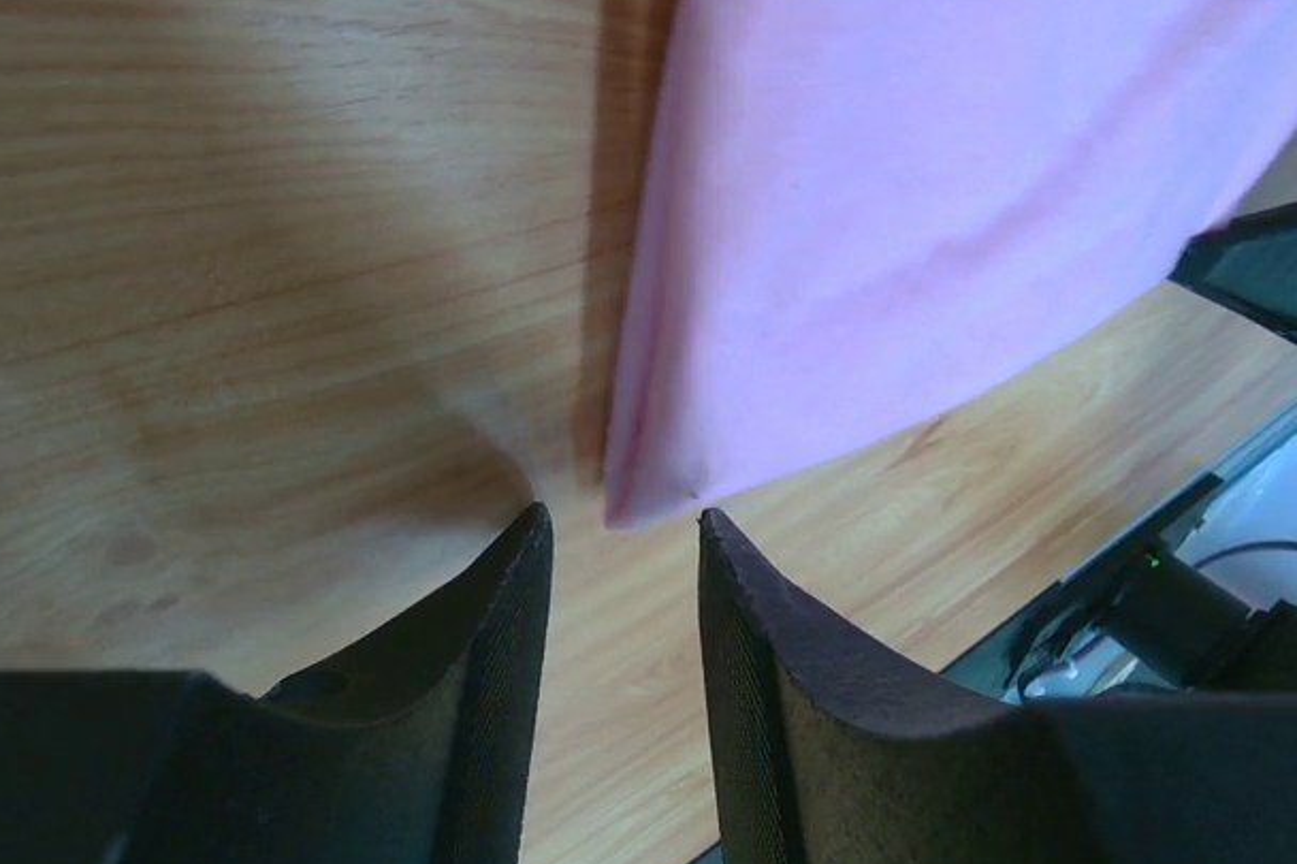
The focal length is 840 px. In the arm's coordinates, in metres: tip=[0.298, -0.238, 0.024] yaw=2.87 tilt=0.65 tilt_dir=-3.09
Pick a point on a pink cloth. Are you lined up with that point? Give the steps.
Pink cloth: pixel (952, 126)
Spot straight below the gripper: (586, 497)
Offset right in the picture ≈ 0.075 m
Offset up in the picture ≈ 0.058 m
Picture right, in the arm's axes = (cos(yaw), sin(yaw)) = (cos(2.87), sin(2.87)) = (-0.963, 0.268)
Picture up, in the arm's axes = (-sin(yaw), cos(yaw)) = (-0.268, -0.963)
Move = offset right × picture right + offset up × picture up = 0.075 × (-0.963, 0.268) + 0.058 × (-0.268, -0.963) = (-0.088, -0.036) m
Target = tip + move = (0.298, -0.238) + (-0.088, -0.036) = (0.210, -0.274) m
Length of the move = √((-0.088)² + (-0.036)²) = 0.095 m
Lined up (within 0.02 m)? 0.095 ≥ 0.02, so no
